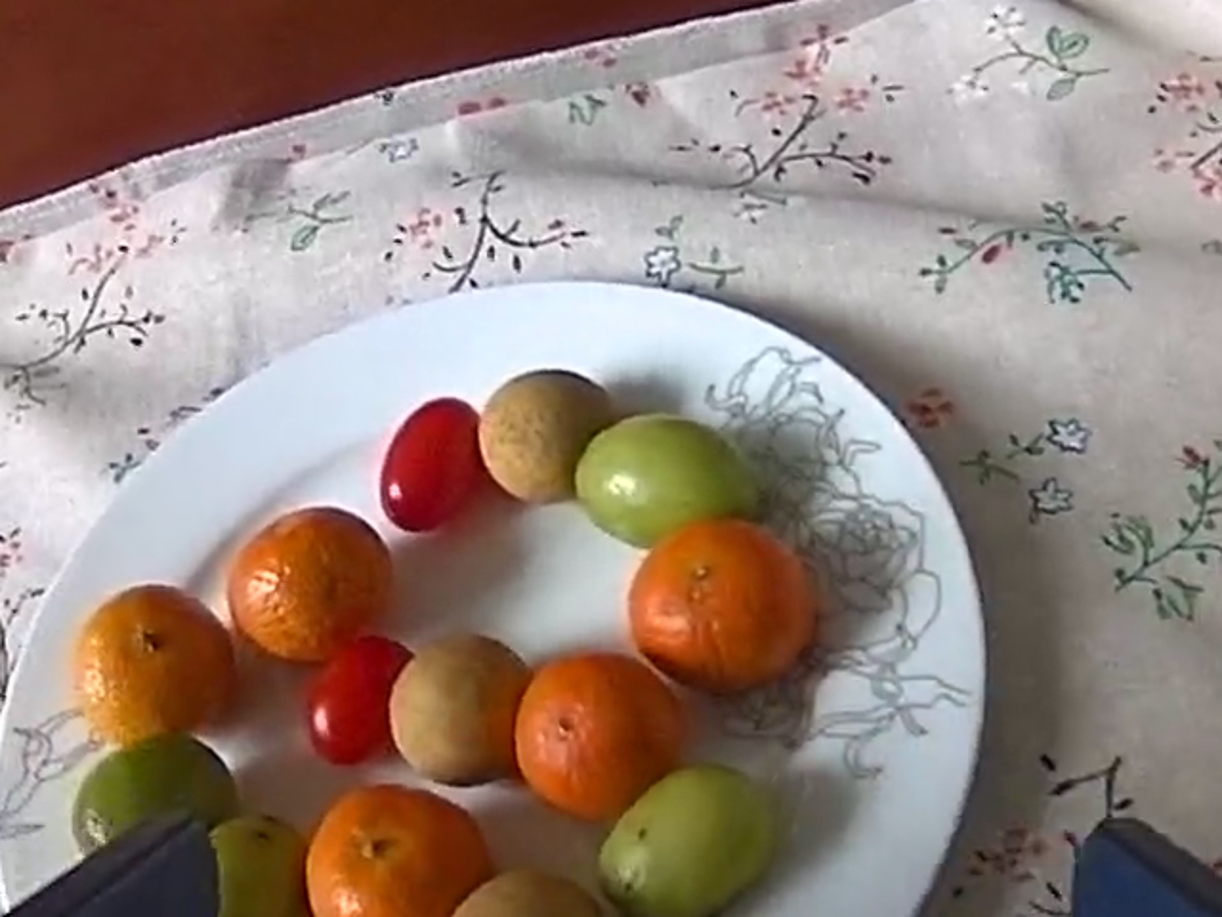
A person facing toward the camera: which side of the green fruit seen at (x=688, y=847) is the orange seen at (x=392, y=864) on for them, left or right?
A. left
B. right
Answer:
B
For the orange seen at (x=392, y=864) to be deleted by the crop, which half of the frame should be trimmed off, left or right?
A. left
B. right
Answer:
A
